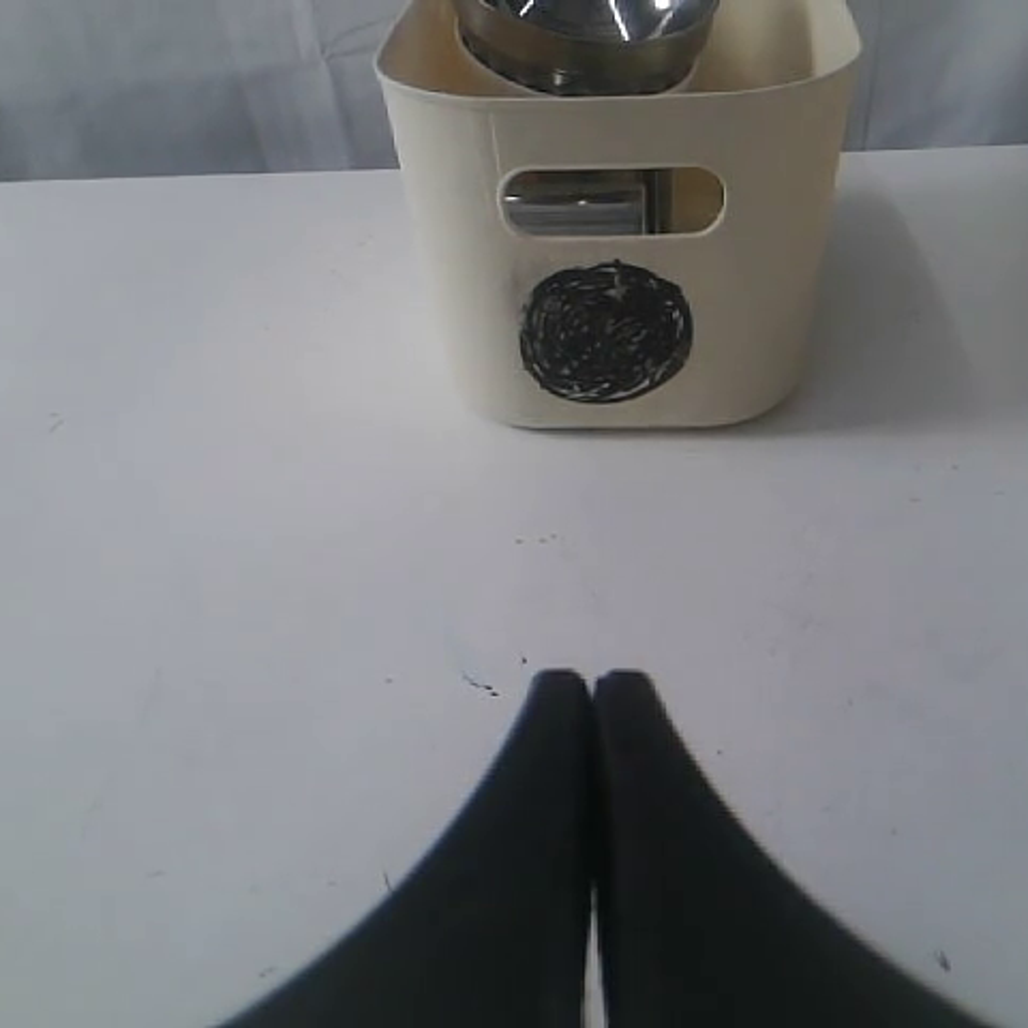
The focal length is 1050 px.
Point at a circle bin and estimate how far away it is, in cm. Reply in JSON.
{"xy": [615, 322], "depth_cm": 40.4}
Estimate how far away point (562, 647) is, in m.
0.342
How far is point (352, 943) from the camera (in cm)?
6.8
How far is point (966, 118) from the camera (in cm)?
73.0
